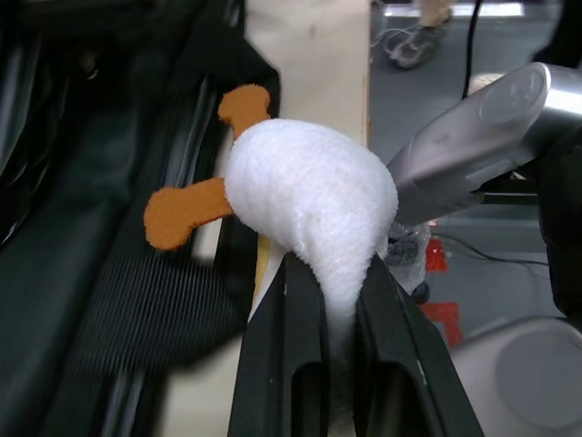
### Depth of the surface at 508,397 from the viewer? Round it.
Approximately 24 cm.

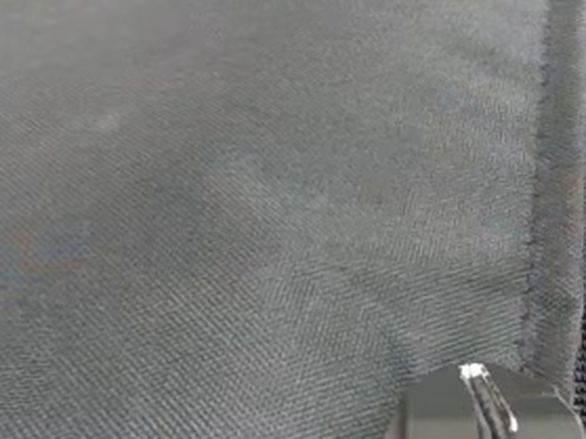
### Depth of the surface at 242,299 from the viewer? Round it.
Approximately 10 cm.

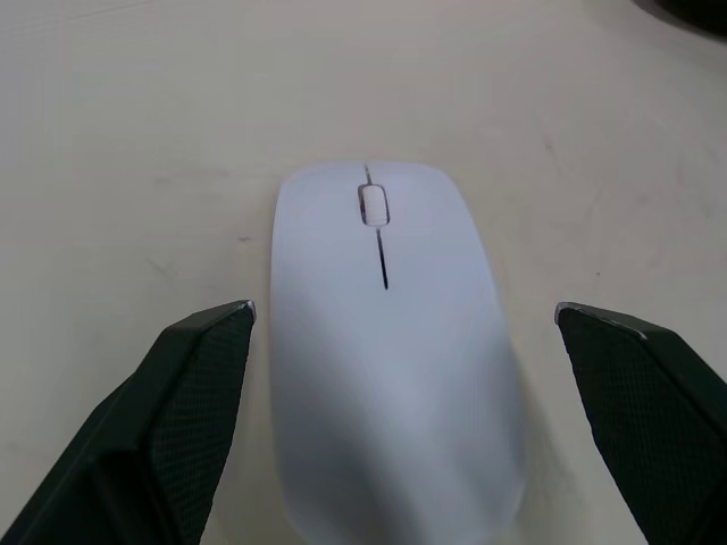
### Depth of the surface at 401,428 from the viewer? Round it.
Approximately 9 cm.

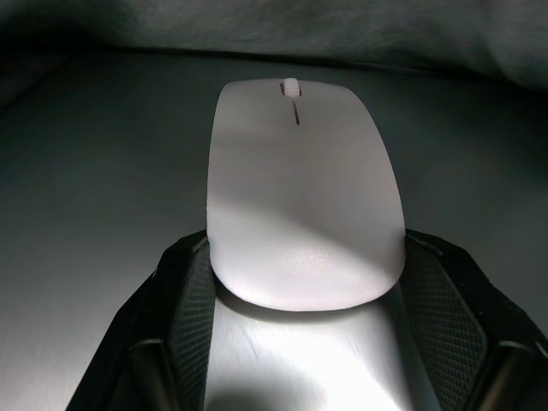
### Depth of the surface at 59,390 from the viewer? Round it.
Approximately 8 cm.

